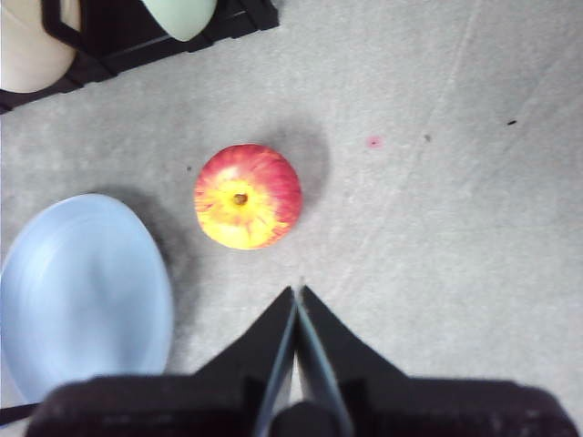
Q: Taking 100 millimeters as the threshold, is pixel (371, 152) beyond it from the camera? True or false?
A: True
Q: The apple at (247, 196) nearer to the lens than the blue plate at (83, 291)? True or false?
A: True
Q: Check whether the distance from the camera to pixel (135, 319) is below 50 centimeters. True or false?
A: True
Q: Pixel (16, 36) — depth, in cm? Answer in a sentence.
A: In camera coordinates, pixel (16, 36) has a depth of 29 centimeters.
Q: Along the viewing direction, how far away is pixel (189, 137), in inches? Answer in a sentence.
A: Pixel (189, 137) appears at a camera distance of 14 inches.
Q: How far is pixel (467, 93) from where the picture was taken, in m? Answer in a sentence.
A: Pixel (467, 93) is at a depth of 0.28 meters.
